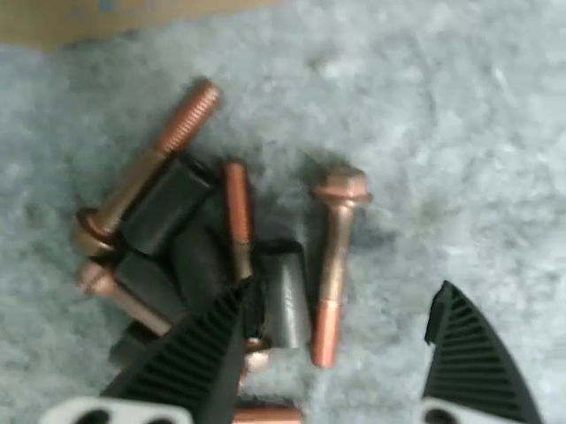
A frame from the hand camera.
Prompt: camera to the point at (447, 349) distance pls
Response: Roughly 9.3 centimeters

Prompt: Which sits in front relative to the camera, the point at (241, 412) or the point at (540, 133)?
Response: The point at (540, 133)

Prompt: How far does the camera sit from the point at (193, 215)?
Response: Roughly 13.7 centimeters

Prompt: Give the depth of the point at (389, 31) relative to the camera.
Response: Roughly 12.6 centimeters

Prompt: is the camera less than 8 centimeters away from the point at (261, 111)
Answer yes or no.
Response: No

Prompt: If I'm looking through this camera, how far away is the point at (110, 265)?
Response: Roughly 14.4 centimeters

